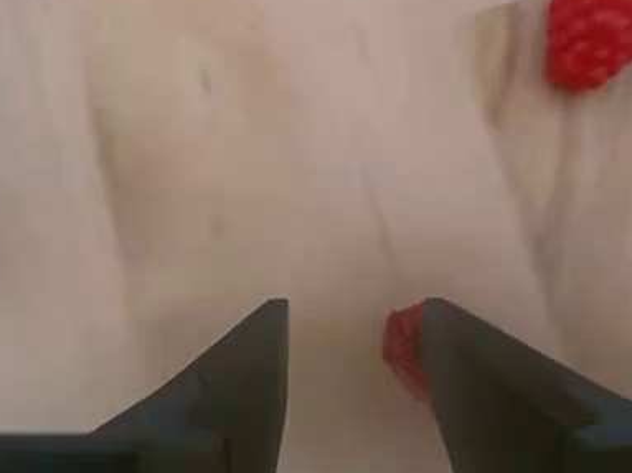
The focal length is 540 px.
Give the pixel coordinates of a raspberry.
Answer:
(608, 15)

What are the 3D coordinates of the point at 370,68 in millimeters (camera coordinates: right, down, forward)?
(13, -39, 123)

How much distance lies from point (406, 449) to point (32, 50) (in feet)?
0.441

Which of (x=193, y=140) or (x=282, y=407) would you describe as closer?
(x=282, y=407)

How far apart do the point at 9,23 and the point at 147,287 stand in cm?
8.1

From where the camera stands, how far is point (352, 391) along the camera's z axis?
11.8 cm

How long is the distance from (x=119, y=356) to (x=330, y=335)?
0.166 ft

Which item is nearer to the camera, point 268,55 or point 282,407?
point 282,407

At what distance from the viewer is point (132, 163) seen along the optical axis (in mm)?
130

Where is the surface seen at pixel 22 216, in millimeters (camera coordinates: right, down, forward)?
(-74, -5, 133)

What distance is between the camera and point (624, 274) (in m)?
0.112

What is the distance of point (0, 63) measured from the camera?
5.42 inches

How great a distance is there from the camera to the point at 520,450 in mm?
68

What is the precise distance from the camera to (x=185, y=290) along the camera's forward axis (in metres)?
0.126

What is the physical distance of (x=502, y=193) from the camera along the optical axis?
0.384ft

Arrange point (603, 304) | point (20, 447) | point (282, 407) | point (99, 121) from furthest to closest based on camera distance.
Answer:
point (99, 121) > point (603, 304) > point (282, 407) > point (20, 447)

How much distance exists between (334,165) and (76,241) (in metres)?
0.066

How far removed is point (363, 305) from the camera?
0.392ft
